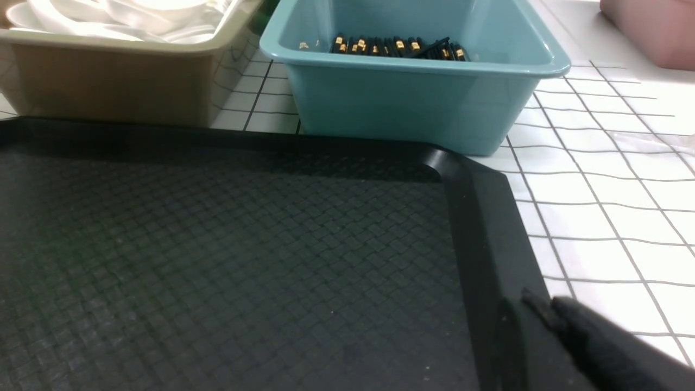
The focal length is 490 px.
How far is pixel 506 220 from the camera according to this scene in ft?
1.086

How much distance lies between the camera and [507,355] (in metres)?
0.090

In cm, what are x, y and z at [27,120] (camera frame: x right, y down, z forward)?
(-27.9, -7.1, 41.9)

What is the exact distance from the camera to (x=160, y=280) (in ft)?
0.996

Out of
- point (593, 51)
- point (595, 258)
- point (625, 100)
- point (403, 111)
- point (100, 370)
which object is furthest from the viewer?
point (593, 51)

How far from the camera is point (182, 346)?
0.267 metres

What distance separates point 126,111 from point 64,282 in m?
0.180

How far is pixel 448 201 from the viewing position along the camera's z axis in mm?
383

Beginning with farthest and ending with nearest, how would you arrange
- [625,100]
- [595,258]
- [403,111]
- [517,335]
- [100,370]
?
[625,100] → [403,111] → [595,258] → [100,370] → [517,335]

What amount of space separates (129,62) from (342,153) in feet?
0.596

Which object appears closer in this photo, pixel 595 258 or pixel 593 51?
pixel 595 258

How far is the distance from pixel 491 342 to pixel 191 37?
42.8cm

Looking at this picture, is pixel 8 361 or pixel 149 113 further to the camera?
pixel 149 113

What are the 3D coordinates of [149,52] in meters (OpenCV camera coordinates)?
(-0.152, -0.112, 0.363)

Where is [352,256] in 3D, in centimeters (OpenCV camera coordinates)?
(-0.3, 3.4, 32.9)

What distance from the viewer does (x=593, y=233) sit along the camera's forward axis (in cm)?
36.7

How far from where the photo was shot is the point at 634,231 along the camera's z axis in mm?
371

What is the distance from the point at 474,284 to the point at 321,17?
1.416 feet

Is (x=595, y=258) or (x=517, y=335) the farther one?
(x=595, y=258)

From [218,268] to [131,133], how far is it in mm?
182

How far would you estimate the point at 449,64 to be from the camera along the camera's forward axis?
0.368 meters

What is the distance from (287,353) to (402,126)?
227 millimetres

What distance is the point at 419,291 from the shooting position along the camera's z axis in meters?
0.306
